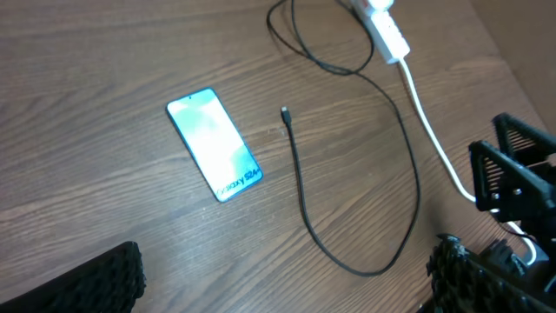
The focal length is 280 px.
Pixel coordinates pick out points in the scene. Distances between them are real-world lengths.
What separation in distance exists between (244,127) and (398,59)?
0.37m

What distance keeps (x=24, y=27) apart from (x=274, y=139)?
1.177 ft

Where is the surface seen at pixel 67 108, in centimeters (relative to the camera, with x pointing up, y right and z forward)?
(6.1, -26.5, 35.0)

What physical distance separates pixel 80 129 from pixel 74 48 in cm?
11.8

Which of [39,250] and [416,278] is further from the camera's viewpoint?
[416,278]

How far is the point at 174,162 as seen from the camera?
379 mm

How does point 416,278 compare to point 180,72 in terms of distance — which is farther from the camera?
point 416,278

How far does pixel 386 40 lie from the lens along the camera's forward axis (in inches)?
22.64

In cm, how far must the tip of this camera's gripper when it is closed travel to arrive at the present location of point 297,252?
32.8

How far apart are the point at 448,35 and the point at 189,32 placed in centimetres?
64.7

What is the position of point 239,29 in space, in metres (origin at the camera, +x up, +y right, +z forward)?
(0.217, -0.067, 0.480)

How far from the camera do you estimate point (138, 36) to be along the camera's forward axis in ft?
1.35

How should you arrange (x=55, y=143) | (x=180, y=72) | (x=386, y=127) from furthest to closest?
(x=386, y=127), (x=180, y=72), (x=55, y=143)

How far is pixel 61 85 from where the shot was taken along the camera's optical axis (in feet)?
1.17

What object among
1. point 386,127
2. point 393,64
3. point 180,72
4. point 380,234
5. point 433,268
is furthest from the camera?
point 393,64

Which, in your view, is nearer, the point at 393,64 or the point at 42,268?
the point at 42,268

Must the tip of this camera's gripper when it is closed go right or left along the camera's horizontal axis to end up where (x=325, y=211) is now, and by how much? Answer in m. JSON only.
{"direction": "right", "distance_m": 0.073}

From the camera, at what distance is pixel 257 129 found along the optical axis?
43.8 centimetres

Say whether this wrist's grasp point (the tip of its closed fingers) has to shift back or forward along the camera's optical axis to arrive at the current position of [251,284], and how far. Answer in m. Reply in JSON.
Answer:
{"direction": "forward", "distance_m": 0.275}

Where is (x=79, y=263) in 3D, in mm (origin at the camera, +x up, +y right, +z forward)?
(-117, -221, 310)

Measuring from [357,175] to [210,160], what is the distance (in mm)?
248

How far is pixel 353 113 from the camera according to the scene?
0.52 meters

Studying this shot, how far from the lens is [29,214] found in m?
0.31

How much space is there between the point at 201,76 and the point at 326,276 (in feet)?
1.15

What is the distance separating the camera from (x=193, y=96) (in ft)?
1.33

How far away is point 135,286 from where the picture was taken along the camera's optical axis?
8.8cm

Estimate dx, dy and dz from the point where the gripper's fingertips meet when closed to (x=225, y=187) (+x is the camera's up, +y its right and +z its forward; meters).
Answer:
(-0.008, -0.072, 0.292)
